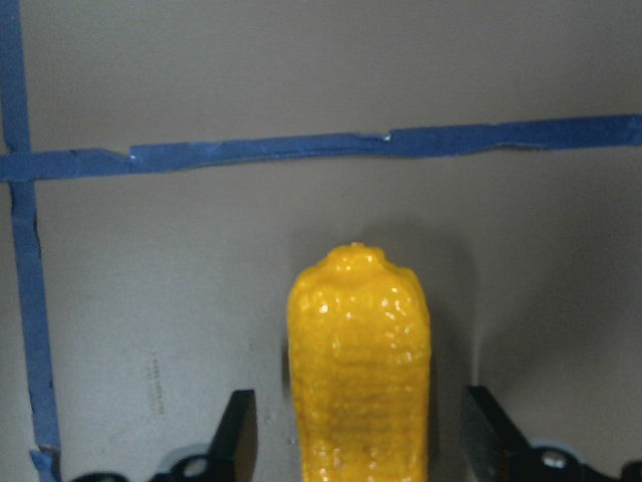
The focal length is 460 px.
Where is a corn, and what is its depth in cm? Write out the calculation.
Pixel: (357, 311)
Edges: (289, 362), (428, 362)
Size in pixels = 428 - 289 = 139 px
Actual size ≈ 4.1 cm
Distance = focal length * actual size / size in pixels = 460 * 4.1 / 139 = 13.6 cm
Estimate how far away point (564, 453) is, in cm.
10.8
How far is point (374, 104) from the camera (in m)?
0.154
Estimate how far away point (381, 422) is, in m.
0.134
